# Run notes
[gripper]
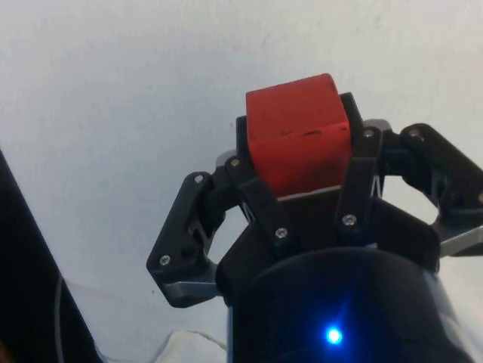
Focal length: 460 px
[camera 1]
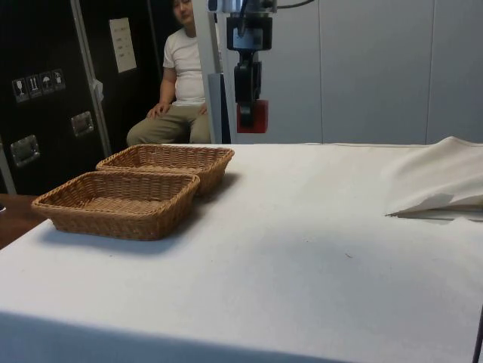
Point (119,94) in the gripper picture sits 46.9 centimeters from the camera.
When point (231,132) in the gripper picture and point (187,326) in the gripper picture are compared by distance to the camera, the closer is point (231,132) in the gripper picture.
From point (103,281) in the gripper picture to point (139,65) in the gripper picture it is 33.2 centimeters.
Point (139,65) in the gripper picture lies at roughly 44.8 centimeters from the camera.
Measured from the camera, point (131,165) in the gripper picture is 52.1 centimeters away.
